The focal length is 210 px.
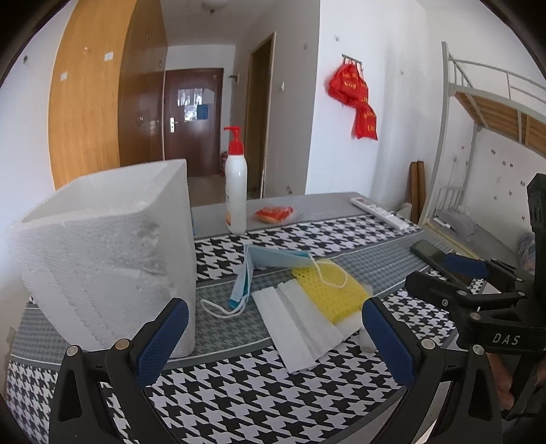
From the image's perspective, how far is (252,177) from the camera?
2.866 metres

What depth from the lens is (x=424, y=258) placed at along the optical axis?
350mm

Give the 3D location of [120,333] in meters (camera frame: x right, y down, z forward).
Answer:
(-0.141, 0.088, 0.139)

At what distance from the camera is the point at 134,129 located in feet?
4.126

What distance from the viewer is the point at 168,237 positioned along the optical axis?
0.145 m

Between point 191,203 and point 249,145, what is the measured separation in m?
1.090

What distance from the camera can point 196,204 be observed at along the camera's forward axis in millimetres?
2448

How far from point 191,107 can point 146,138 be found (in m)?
1.626

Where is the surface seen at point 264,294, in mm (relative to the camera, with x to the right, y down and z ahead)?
(-13, 71, 259)

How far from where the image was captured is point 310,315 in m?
0.235

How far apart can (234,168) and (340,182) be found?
142.8 centimetres

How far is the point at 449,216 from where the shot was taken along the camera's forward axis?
120.9cm

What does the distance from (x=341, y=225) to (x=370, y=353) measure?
317 millimetres

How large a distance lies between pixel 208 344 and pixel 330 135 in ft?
4.985

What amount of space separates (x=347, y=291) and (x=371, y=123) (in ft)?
5.156

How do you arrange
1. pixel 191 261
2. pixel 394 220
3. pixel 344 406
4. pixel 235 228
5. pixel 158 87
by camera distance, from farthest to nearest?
pixel 158 87 → pixel 394 220 → pixel 235 228 → pixel 191 261 → pixel 344 406

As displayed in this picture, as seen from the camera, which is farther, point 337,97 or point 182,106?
point 182,106

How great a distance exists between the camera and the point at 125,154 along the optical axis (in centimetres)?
108.0

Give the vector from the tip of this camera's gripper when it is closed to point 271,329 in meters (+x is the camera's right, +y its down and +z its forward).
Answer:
(-0.003, 0.067, 0.088)

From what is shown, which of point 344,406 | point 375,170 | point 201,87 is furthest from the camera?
point 201,87

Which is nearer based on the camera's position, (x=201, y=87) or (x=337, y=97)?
(x=337, y=97)

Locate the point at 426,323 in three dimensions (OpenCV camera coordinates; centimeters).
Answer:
(21.4, 12.1, 22.1)

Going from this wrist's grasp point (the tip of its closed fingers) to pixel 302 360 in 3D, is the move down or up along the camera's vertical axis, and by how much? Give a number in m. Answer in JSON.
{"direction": "down", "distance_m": 0.089}

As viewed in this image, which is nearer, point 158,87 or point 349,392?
point 349,392

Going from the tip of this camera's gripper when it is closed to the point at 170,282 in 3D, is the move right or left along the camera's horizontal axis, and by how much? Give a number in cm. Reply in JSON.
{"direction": "left", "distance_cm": 7.6}

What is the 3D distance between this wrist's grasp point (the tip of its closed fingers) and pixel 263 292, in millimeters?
136

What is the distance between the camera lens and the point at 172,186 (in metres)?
0.161
